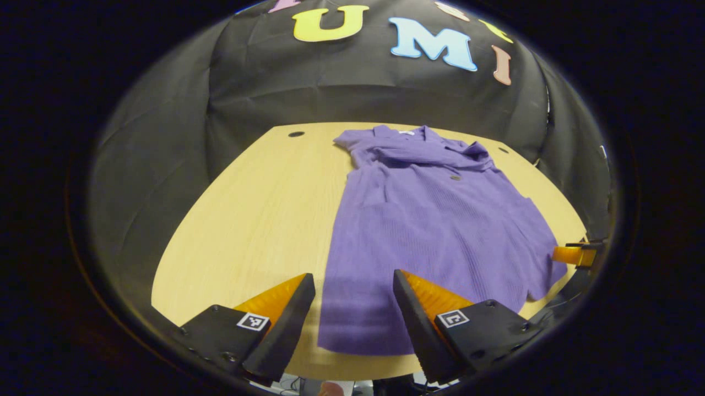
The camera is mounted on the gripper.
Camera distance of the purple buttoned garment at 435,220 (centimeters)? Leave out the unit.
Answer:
24.2
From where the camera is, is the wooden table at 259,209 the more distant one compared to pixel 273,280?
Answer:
Yes.
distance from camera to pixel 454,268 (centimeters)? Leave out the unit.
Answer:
17.7
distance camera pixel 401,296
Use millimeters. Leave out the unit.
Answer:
115
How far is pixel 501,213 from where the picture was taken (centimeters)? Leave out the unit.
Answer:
24.0
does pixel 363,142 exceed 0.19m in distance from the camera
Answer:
Yes.
